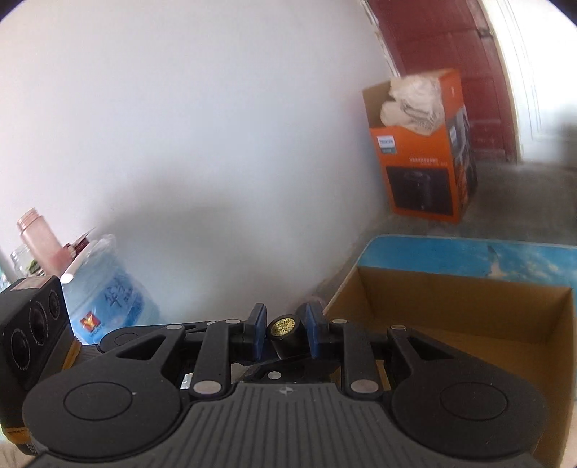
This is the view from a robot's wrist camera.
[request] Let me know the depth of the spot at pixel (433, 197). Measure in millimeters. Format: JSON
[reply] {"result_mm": 1142}
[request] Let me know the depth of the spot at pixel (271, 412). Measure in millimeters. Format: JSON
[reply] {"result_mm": 50}
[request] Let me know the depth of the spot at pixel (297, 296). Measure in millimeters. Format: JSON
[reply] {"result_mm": 1116}
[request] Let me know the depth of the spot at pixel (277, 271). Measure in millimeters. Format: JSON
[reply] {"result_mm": 1027}
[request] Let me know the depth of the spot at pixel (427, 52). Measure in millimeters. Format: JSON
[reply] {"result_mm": 1192}
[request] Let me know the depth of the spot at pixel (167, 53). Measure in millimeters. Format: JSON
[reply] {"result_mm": 615}
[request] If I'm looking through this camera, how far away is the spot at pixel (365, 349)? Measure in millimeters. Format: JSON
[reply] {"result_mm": 74}
